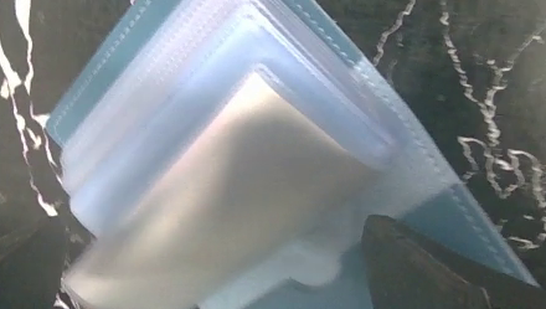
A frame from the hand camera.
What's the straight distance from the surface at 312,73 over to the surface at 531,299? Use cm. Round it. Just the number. 7
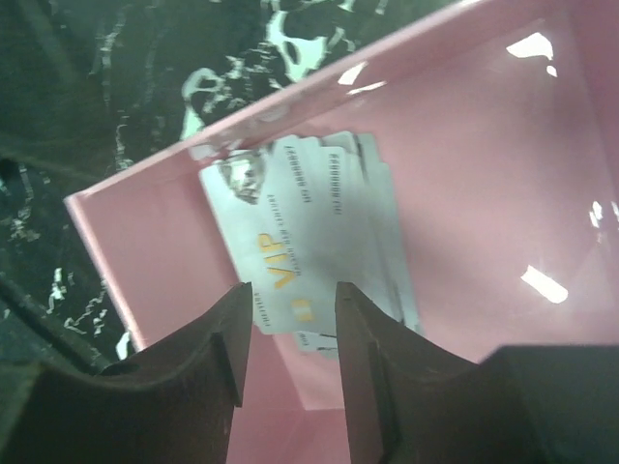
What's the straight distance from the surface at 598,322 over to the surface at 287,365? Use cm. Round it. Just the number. 14
